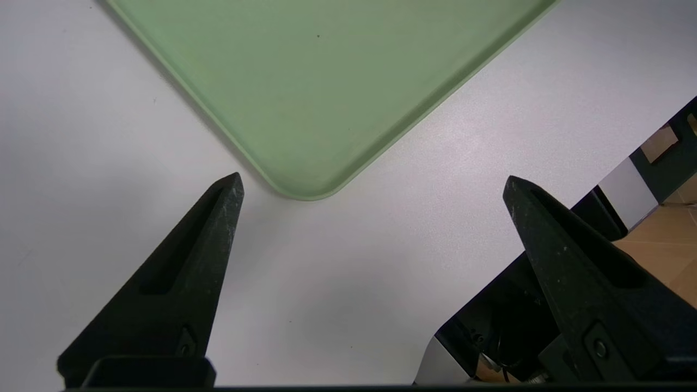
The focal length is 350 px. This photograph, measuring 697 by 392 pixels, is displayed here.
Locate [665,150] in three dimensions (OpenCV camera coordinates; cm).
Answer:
(38.1, -5.7, 41.6)

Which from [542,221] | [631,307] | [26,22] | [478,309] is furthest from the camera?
[478,309]

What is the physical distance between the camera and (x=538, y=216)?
10.0 centimetres

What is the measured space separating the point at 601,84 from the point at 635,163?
195 millimetres

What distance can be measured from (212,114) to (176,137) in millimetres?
29

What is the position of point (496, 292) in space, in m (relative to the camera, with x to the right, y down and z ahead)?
(0.164, 0.103, 0.385)

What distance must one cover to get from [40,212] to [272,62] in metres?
0.176

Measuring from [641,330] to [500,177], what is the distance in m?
0.221

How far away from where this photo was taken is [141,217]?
232 mm

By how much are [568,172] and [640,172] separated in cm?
21.4

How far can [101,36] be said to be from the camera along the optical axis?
0.709ft

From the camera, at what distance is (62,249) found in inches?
8.89

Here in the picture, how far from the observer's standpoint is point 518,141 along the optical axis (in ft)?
0.896

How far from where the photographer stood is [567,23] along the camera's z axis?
0.881 feet

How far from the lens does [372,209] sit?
259 millimetres

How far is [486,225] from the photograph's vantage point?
27.7 centimetres

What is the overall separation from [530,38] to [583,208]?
0.229m

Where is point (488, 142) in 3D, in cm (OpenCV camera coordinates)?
(10.8, -4.3, 26.9)

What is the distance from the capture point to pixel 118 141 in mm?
225

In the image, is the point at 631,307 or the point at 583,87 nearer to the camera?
the point at 631,307

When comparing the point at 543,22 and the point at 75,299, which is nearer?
the point at 75,299

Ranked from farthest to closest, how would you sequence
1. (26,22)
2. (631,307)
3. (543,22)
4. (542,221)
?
1. (543,22)
2. (26,22)
3. (542,221)
4. (631,307)

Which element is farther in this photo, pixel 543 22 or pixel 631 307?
pixel 543 22
